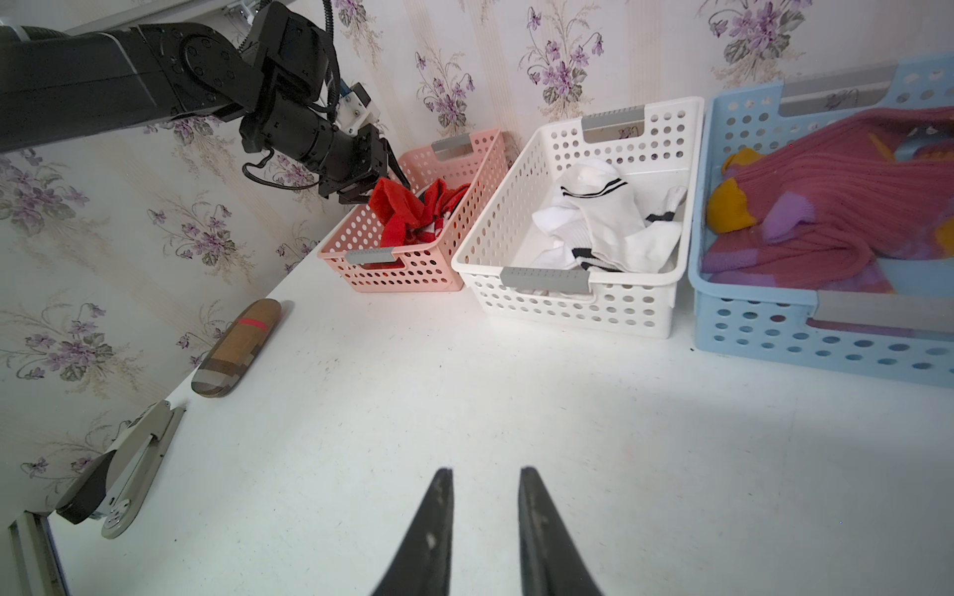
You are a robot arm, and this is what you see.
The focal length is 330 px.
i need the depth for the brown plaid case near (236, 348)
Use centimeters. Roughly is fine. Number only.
49
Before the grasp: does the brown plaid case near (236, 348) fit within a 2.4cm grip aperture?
No.
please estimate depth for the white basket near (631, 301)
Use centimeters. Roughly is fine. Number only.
27
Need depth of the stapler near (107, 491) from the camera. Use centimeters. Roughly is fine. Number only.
37
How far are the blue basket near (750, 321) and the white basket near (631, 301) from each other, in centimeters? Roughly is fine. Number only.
8
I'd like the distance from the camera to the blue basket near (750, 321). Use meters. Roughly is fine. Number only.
0.23
